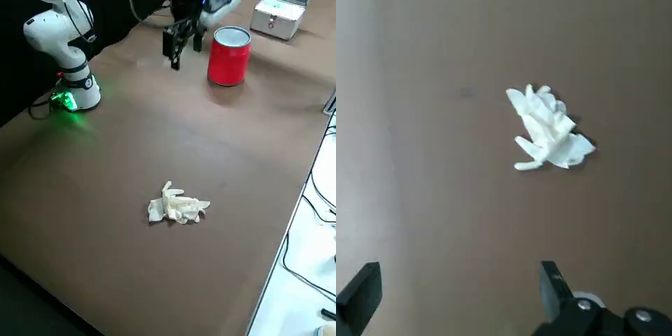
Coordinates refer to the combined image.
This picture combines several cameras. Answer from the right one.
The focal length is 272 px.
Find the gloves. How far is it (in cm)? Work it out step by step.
Location: (551, 131)
Opposite edges: (547, 85), (555, 165)
Span in the image = √((555 - 547)² + (165 - 85)²) = 80 px
Physical span ≈ 16.9 cm
Depth = focal length · physical span / span in the image = 272 · 16.9 / 80 = 57.5 cm
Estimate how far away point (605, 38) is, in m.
0.556
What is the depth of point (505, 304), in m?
0.635
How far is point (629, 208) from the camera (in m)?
0.599
